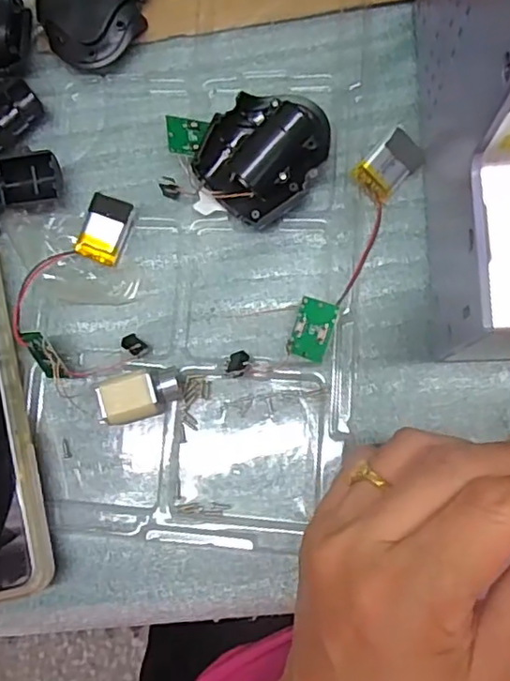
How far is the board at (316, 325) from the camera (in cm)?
26.0
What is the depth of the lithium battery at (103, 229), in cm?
28.3
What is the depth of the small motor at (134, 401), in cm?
26.6
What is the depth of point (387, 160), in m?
0.27
